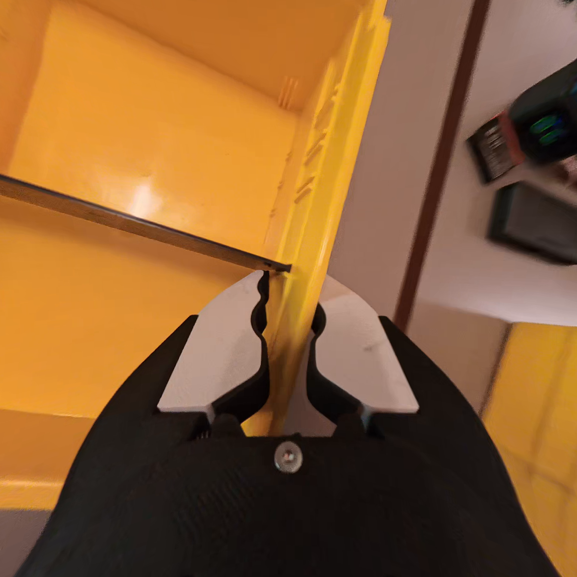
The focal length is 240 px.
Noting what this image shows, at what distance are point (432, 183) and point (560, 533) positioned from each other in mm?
308

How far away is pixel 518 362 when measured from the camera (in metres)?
0.261

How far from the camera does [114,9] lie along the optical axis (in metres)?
0.154

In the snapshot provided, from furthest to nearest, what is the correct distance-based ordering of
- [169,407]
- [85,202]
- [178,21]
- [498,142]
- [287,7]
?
[498,142] > [178,21] > [287,7] > [85,202] > [169,407]

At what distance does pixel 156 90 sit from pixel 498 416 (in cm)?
42.8

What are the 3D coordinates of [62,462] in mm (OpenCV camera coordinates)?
(-122, 94, 130)

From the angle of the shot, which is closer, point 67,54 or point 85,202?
point 85,202

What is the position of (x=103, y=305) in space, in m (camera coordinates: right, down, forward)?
(-0.124, 0.011, 0.163)

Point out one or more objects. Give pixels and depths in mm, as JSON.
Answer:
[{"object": "thin dark strip", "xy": [140, 223], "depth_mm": 111}, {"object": "yellow bin", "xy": [337, 156], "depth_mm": 106}]

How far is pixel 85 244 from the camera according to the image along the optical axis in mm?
159

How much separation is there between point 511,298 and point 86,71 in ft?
1.418

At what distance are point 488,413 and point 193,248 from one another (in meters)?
0.346

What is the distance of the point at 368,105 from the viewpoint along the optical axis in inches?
4.00

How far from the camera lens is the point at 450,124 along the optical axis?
24.0 cm

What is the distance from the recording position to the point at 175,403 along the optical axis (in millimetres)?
64

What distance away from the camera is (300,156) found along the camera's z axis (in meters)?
0.158

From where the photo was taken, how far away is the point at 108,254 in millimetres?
162

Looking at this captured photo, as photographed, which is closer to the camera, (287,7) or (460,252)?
(287,7)
